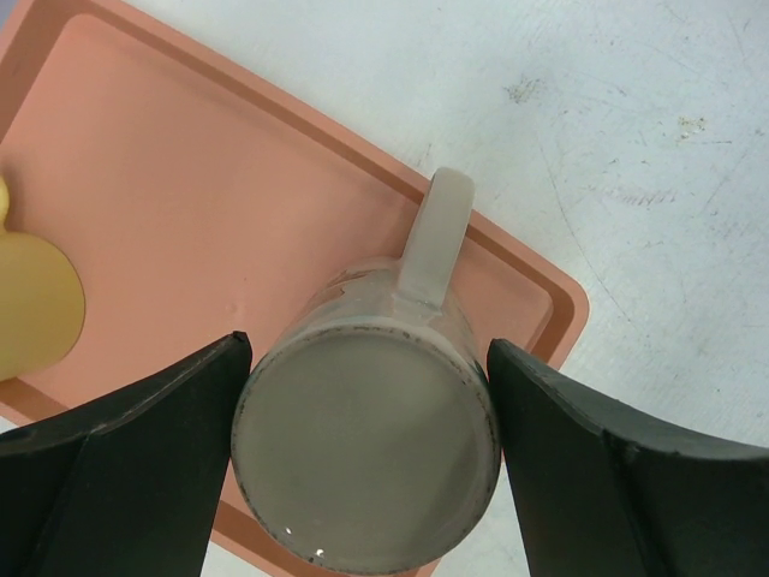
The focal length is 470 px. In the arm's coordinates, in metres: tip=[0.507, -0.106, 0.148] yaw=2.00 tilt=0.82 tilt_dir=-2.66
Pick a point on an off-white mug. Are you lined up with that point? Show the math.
Off-white mug: at (367, 439)
Spot straight below the gripper: (366, 348)
Offset right in the picture ≈ 0.004 m
Offset up in the picture ≈ -0.015 m
Picture right, in the arm's axes = (cos(yaw), sin(yaw)) = (cos(2.00), sin(2.00)) = (-0.416, 0.909)
Picture up, in the arm's axes = (-sin(yaw), cos(yaw)) = (-0.909, -0.416)
Move = offset right × picture right + offset up × picture up = 0.004 × (-0.416, 0.909) + (-0.015) × (-0.909, -0.416) = (0.012, 0.010) m
Target = tip + move = (0.507, -0.106) + (0.012, 0.010) = (0.519, -0.096) m
Length of the move = √(0.012² + 0.010²) = 0.016 m
Lined up (within 0.02 m)? 0.016 < 0.02, so yes
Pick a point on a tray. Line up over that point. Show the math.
Tray: at (204, 198)
Spot straight below the gripper: (366, 348)
Offset right in the picture ≈ -0.102 m
Offset up in the picture ≈ 0.061 m
Picture right, in the arm's axes = (cos(yaw), sin(yaw)) = (cos(2.00), sin(2.00)) = (-0.416, 0.909)
Picture up, in the arm's axes = (-sin(yaw), cos(yaw)) = (-0.909, -0.416)
Move = offset right × picture right + offset up × picture up = -0.102 × (-0.416, 0.909) + 0.061 × (-0.909, -0.416) = (-0.013, -0.118) m
Target = tip + move = (0.507, -0.106) + (-0.013, -0.118) = (0.494, -0.224) m
Length of the move = √((-0.013)² + (-0.118)²) = 0.119 m
Already lined up (within 0.02 m)? 0.119 ≥ 0.02, so no
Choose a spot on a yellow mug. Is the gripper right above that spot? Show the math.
Yellow mug: at (41, 289)
Spot straight below the gripper: (366, 348)
Offset right in the picture ≈ -0.179 m
Offset up in the picture ≈ 0.010 m
Picture right, in the arm's axes = (cos(yaw), sin(yaw)) = (cos(2.00), sin(2.00)) = (-0.416, 0.909)
Picture up, in the arm's axes = (-sin(yaw), cos(yaw)) = (-0.909, -0.416)
Move = offset right × picture right + offset up × picture up = -0.179 × (-0.416, 0.909) + 0.010 × (-0.909, -0.416) = (0.065, -0.167) m
Target = tip + move = (0.507, -0.106) + (0.065, -0.167) = (0.572, -0.273) m
Length of the move = √(0.065² + (-0.167)²) = 0.179 m
Lined up (within 0.02 m)? 0.179 ≥ 0.02, so no
